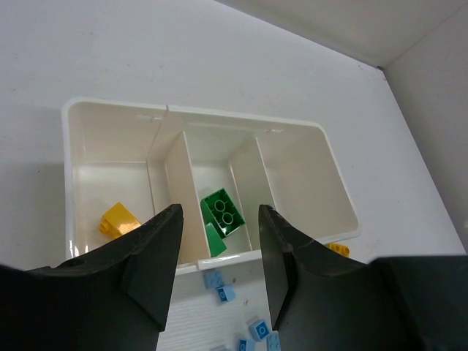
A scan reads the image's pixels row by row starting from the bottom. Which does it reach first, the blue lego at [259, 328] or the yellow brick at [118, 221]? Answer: The blue lego.
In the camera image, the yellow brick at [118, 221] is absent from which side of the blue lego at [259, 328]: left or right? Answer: Right.
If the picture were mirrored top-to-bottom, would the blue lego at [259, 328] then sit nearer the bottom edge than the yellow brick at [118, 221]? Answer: No.
